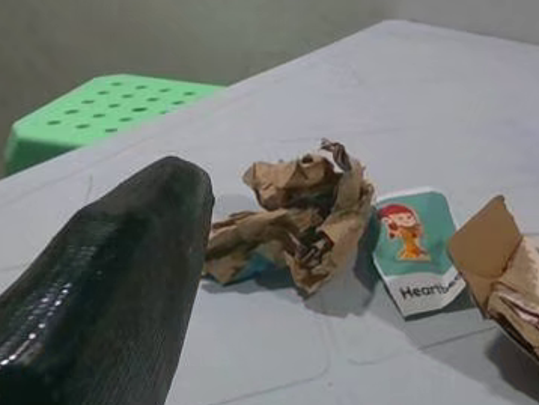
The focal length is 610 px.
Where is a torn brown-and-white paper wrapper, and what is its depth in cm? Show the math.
Position in the image: (313, 197)
Endpoints: (263, 270), (340, 145)
Size in the image = sqrt((340 - 263)^2 + (270 - 145)^2) = 147 px
Actual size: about 7.2 cm
Depth = focal length * actual size / size in the image = 610 * 7.2 / 147 = 29.9 cm
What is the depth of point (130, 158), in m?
0.402
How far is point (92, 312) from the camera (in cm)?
6.1
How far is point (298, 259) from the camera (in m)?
0.287
